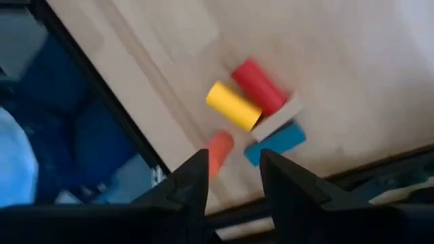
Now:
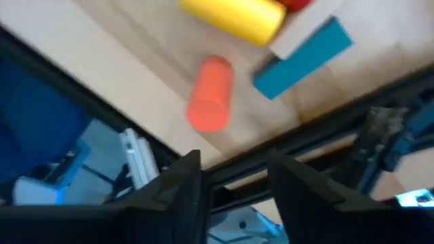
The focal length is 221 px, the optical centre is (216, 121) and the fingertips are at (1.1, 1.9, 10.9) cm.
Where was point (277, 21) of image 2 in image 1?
[255, 119]
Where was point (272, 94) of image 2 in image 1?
[257, 162]
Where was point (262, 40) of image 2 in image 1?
[247, 128]
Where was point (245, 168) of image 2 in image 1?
[234, 218]
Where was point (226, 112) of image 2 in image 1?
[221, 168]
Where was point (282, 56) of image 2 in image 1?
[259, 140]
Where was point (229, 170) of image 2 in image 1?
[223, 217]
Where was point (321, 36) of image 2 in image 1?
[284, 132]
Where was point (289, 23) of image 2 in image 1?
[263, 121]
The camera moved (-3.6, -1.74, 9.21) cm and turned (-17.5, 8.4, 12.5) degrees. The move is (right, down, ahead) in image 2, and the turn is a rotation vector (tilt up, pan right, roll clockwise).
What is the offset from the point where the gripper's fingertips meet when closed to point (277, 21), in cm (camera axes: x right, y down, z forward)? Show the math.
In image 1: (255, 119)
Lens distortion: small
Without the rotation = (255, 119) rotated by (17.5, -8.4, -12.5) degrees = (214, 45)
Parallax in x = 214 - 277 = -63 px
Pixels from centre = 214 - 216 = -2 px
Depth = (focal length * move right - pixels from centre * move ahead) / parallax = (221 * (-3.6) - (-2) * 9.21) / (-63) = (-795.6 - (-18.42)) / (-63) = -777.18 / (-63) = 12.3 cm
Right of the camera = (x - centre x) * depth / focal length = (277 - 216) * 12.3 / 221 = 3.4 cm
Down from the camera = (y - centre y) * depth / focal length = (21 - 121) * 12.3 / 221 = -5.6 cm
From the fingertips = (right, down, depth) - fingertips = (3.4, -5.6, 12.3) - (1.1, 1.9, 10.9) = (2.3, -7.5, 1.4) cm
Would closing now pinch that exact spot? no
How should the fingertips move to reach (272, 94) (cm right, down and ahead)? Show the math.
In image 1: (257, 162)
Lens distortion: small
Without the rotation = (257, 162) rotated by (17.5, -8.4, -12.5) degrees = (224, 88)
Parallax in x = 224 - 272 = -48 px
Pixels from centre = 224 - 216 = 8 px
Depth = (focal length * move right - pixels from centre * move ahead) / parallax = (221 * (-3.6) - 8 * 9.21) / (-48) = (-795.6 - 73.68) / (-48) = -869.28 / (-48) = 18.1 cm
Right of the camera = (x - centre x) * depth / focal length = (272 - 216) * 18.1 / 221 = 4.6 cm
Down from the camera = (y - centre y) * depth / focal length = (94 - 121) * 18.1 / 221 = -2.2 cm
From the fingertips = (right, down, depth) - fingertips = (4.6, -2.2, 18.1) - (1.1, 1.9, 10.9) = (3.5, -4.1, 7.2) cm
Would closing now pinch that exact spot? no
